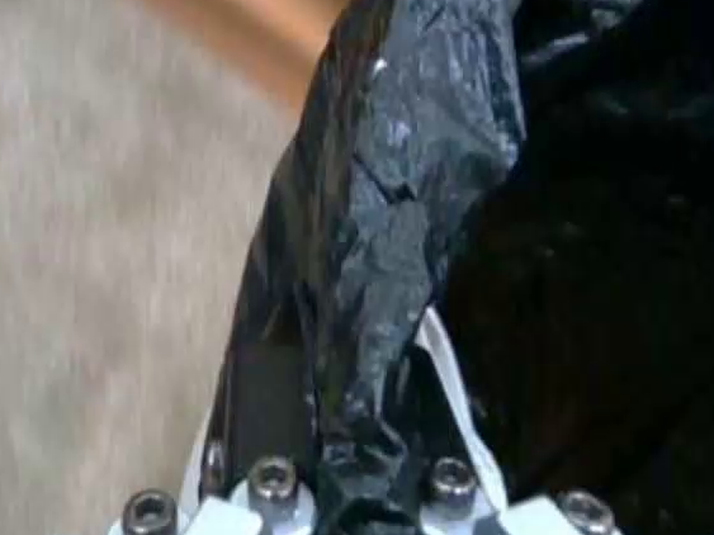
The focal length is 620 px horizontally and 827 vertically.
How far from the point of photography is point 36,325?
39.5cm

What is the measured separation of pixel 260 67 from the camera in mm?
629

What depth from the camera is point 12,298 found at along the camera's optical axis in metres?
0.395

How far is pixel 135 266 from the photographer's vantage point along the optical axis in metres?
0.457

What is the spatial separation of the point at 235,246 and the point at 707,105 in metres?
0.369

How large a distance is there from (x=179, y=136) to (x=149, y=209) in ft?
0.255

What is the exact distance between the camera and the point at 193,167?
53.5 cm

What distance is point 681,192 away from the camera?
0.223 meters

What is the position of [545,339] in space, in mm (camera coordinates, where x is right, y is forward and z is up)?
(69, 242, -20)

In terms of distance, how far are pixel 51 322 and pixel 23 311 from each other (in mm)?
19

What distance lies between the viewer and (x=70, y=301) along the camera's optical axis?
415mm

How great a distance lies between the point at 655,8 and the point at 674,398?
4.38 inches

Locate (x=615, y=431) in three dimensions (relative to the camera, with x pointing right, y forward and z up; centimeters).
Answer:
(9.5, 24.5, -4.6)

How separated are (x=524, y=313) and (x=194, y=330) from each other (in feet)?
0.928

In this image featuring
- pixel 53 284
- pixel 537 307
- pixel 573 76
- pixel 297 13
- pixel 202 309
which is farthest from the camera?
pixel 297 13

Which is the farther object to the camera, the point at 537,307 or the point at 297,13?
the point at 297,13

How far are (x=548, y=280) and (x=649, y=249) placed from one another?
33mm

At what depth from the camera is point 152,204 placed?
494 millimetres

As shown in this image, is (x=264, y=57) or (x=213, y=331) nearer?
(x=213, y=331)

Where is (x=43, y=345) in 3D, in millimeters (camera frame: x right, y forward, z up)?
(-208, 390, -38)

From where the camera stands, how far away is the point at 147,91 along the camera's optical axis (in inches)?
21.74

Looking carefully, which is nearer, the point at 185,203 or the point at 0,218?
the point at 0,218

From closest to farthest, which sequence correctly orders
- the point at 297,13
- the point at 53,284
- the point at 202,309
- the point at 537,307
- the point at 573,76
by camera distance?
1. the point at 573,76
2. the point at 537,307
3. the point at 53,284
4. the point at 202,309
5. the point at 297,13
